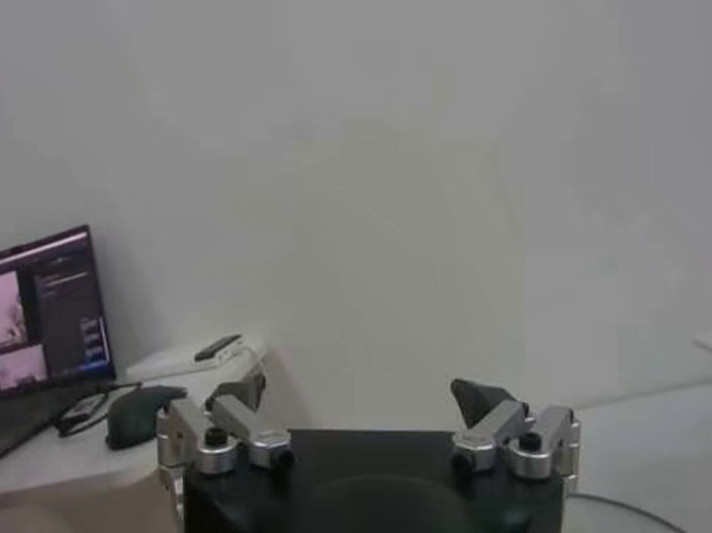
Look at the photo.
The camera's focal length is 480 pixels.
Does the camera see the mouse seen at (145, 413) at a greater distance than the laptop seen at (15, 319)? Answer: nope
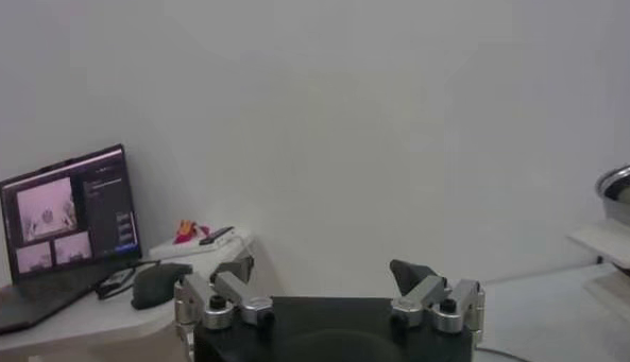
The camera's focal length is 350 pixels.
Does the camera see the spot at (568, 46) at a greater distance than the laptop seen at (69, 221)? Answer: nope
